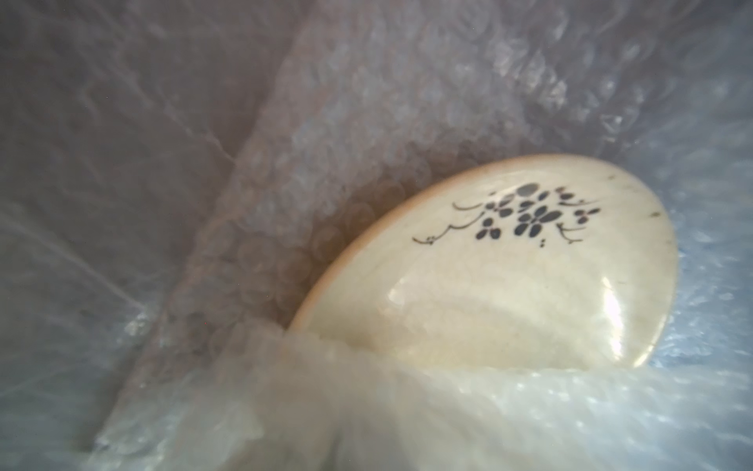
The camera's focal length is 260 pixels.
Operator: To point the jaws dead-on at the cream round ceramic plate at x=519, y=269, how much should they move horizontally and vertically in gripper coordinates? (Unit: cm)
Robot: Right: 6.4 cm, up: 2.4 cm
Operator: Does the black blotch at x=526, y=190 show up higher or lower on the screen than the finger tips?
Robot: Higher
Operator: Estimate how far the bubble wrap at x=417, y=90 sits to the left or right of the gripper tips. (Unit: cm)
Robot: Right: 1.4 cm
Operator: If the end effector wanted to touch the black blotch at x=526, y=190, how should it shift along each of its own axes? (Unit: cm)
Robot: Right: 5.5 cm, up: 5.9 cm, forward: 2.5 cm
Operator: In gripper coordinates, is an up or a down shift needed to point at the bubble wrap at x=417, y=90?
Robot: Up
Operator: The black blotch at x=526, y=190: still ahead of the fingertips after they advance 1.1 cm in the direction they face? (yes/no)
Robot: Yes
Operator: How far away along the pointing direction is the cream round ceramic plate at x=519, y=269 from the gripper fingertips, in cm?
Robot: 3.1 cm
